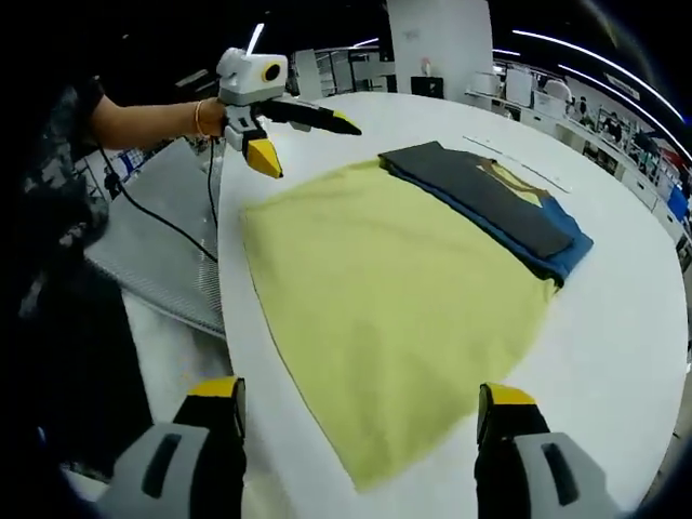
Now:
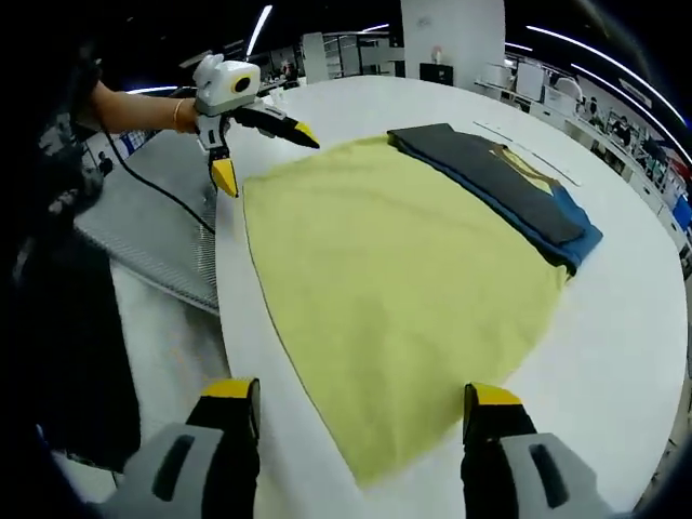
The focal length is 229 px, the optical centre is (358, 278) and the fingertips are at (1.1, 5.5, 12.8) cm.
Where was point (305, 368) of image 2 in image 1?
[306, 384]
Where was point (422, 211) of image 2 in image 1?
[411, 235]
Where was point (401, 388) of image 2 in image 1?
[396, 402]
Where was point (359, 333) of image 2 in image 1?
[355, 353]
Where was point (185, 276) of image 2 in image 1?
[192, 303]
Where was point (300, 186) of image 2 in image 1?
[296, 212]
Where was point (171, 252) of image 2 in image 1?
[176, 280]
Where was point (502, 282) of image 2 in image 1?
[488, 300]
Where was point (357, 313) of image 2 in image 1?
[352, 333]
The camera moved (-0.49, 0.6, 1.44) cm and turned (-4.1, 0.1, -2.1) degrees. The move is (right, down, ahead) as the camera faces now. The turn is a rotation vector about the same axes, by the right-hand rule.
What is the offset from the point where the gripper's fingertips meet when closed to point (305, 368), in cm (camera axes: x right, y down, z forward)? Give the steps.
Match in image 1: (306, 384)
Lens distortion: small
With the camera's turn undone = (306, 384) rotated by (4.1, -0.1, 2.1) degrees = (304, 363)
Parallax in y = 363 − 368 = -5 px, too small to triangulate
Depth by eye ≈ 13.5 cm
Right of the camera ≈ -3.4 cm
Down from the camera ≈ 5.7 cm
From the fingertips = (right, down, depth) − fingertips = (-3.4, 5.7, 13.5) − (1.1, 5.5, 12.8) = (-4.5, 0.2, 0.7) cm
Between the fingers? maybe
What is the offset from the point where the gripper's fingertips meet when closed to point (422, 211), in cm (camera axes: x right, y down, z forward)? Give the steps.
Match in image 1: (411, 235)
Lens distortion: small
With the camera's turn undone = (411, 235) rotated by (4.1, -0.1, 2.1) degrees = (413, 220)
Parallax in x = 413 − 422 = -9 px, too small to triangulate
Depth by eye ≈ 20.6 cm
Right of the camera ≈ 6.0 cm
Down from the camera ≈ -6.4 cm
From the fingertips = (right, down, depth) − fingertips = (6.0, -6.4, 20.6) − (1.1, 5.5, 12.8) = (4.9, -11.9, 7.8) cm
Between the fingers? no
